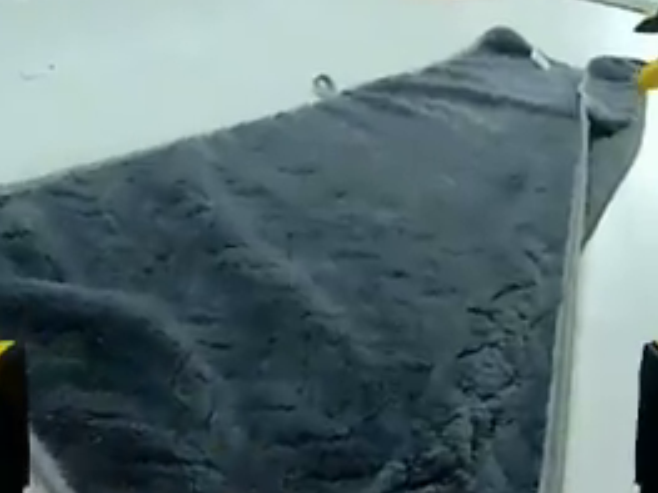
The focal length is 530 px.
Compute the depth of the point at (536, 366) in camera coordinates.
20.0 centimeters

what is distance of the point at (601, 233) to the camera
29.9 centimeters

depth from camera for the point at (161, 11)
76.8 centimeters

